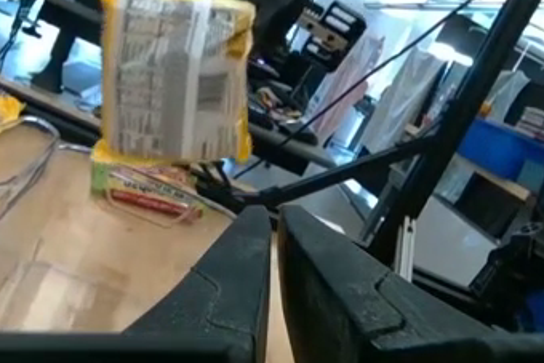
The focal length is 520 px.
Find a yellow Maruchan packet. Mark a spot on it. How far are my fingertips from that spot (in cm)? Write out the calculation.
Where the fingertips would meet: pixel (274, 234), depth: about 11.0 cm
Yellow Maruchan packet: pixel (178, 42), depth: about 33.7 cm
Forward = object depth - fingertip depth = 33.7 - 11.0 = 22.7 cm
Right of the fingertips: about -4.2 cm
Down from the fingertips: about -8.5 cm
Distance = sqrt(forward^2 + right^2 + down^2) = sqrt(22.7^2 + (-4.2)^2 + (-8.5)^2) = 24.6 cm
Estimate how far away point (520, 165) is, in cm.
241.1
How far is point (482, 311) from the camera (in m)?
0.884
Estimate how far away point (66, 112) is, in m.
0.810
